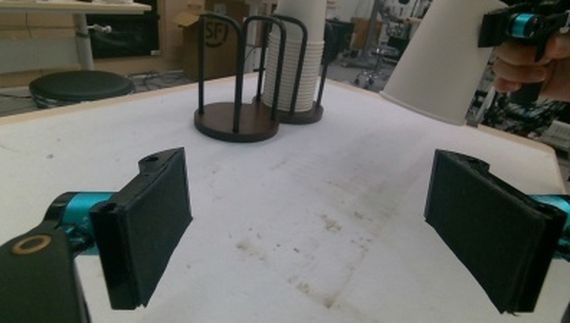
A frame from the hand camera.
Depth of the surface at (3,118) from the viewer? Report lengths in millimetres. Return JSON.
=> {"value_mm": 331}
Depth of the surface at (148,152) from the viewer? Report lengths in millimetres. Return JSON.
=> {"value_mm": 311}
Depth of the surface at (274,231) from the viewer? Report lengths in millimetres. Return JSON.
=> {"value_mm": 235}
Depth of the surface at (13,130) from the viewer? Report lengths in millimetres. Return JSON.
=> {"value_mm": 310}
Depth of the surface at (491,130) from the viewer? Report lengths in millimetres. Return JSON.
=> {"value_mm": 562}
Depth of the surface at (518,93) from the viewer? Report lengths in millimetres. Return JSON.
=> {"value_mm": 315}
